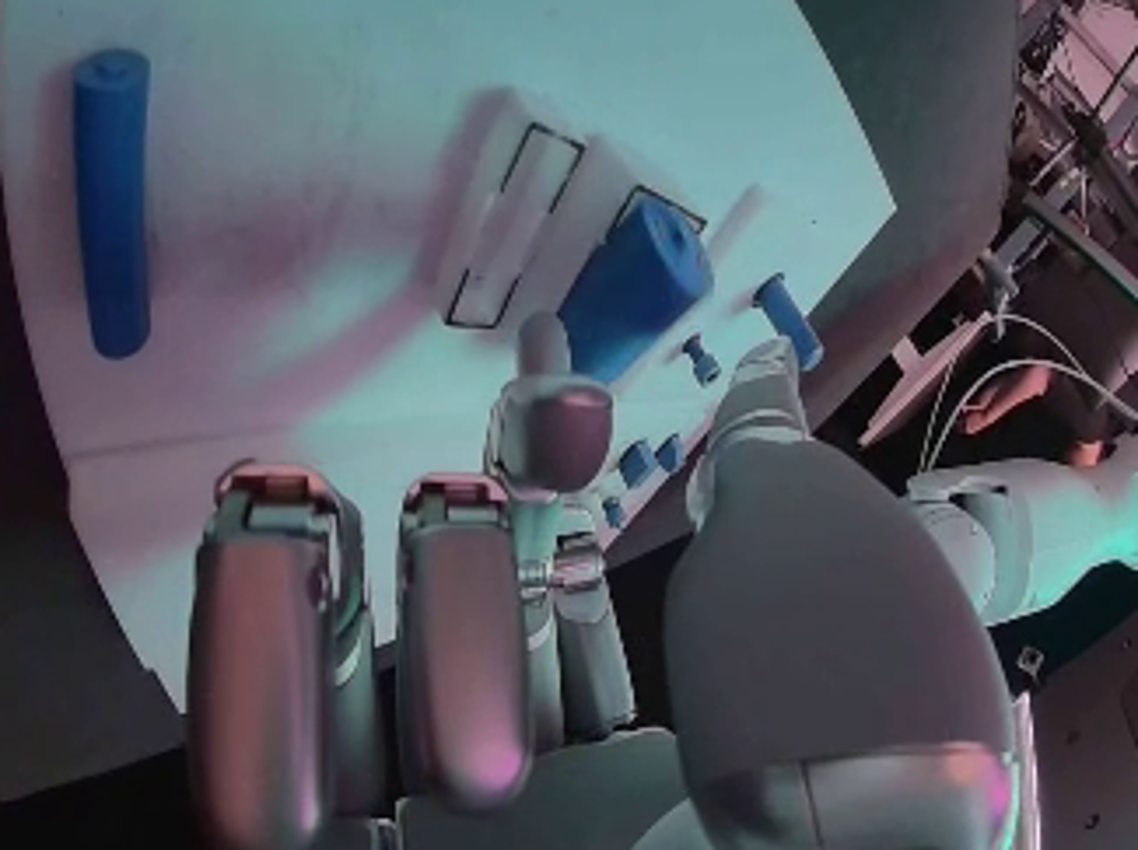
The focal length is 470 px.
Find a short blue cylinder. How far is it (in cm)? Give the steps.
Pixel: (649, 271)
Edge pixels: (594, 259), (663, 328)
Span in pixels = √((663 − 594)² + (328 − 259)²) = 98 px
True span ≈ 2.7 cm
Distance from the camera = focal length × true span ÷ span in pixels = 470 × 2.7 ÷ 98 = 12.9 cm
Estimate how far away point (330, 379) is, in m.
0.128
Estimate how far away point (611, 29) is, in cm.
10.1
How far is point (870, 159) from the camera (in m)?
0.220
